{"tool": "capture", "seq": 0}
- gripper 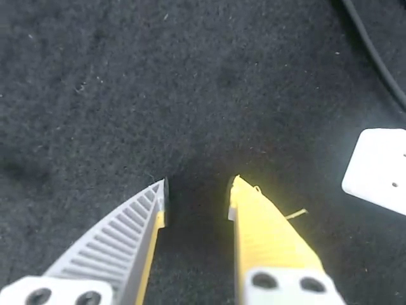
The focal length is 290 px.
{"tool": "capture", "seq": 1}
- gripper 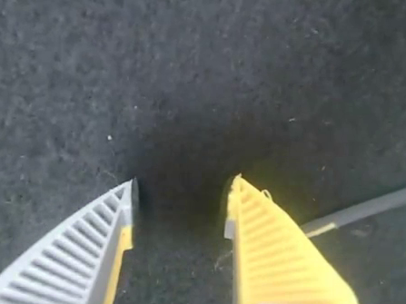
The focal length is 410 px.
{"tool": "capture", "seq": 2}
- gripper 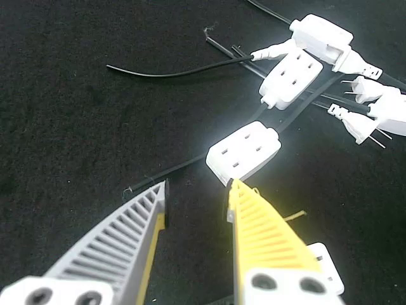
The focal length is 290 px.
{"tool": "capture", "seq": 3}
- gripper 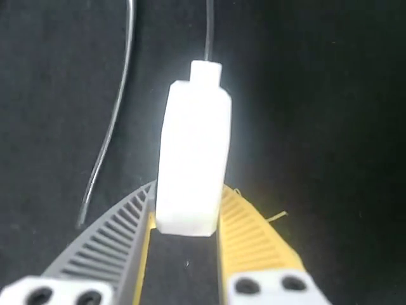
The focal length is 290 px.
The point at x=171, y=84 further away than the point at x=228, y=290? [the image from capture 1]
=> No.
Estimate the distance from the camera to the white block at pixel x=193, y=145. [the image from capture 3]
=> About 3.7 inches.
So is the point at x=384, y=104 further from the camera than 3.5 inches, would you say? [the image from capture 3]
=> Yes.
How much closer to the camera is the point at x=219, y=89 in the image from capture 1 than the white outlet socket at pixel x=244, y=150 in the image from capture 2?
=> 3.9 inches.
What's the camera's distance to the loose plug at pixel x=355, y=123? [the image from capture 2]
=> About 9.2 inches.
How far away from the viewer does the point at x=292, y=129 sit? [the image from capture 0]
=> About 4.4 inches.
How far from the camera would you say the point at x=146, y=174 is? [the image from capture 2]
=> About 8.0 inches.
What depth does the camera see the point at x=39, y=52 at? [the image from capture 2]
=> About 9.8 inches.
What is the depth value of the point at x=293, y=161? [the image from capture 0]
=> About 4.5 inches.
